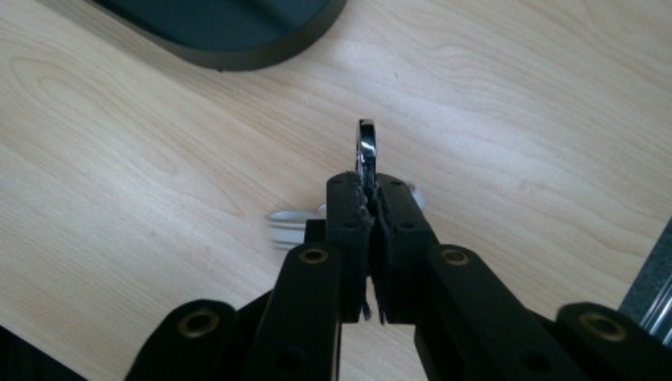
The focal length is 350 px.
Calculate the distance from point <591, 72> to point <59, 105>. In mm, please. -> My estimate is 335 millimetres.
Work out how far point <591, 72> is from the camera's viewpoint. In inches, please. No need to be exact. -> Estimated at 9 inches.
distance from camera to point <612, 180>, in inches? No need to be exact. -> Around 8 inches.
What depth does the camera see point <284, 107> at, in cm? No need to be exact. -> It's 21 centimetres away.
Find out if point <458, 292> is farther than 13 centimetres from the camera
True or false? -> False
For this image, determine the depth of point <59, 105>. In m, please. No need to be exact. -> Approximately 0.21 metres.
